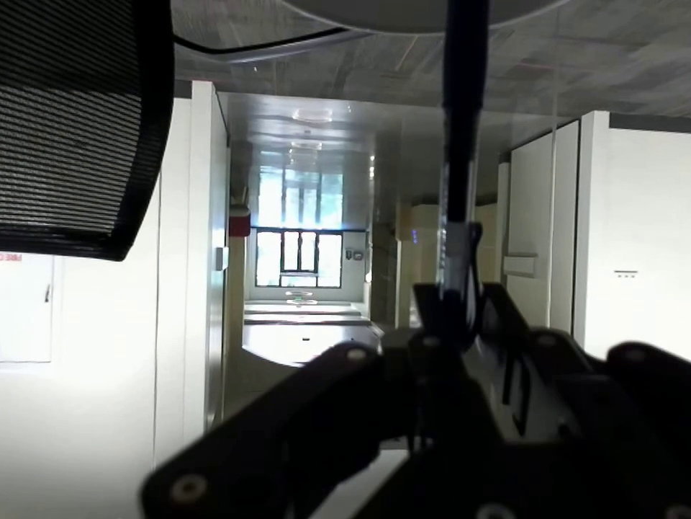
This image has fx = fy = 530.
Does the point at <237, 267> lie farther from the camera than the point at <187, 214>?
yes

Could you estimate how far the point at <184, 27> is from the camera? (Unit: meters)
2.28 meters

Does the camera see the point at <540, 359> from a shorter distance than the point at <12, 371>?
yes

Find the distance between the point at <237, 267> and the point at <391, 71>. (Unit: meters)
2.38 meters

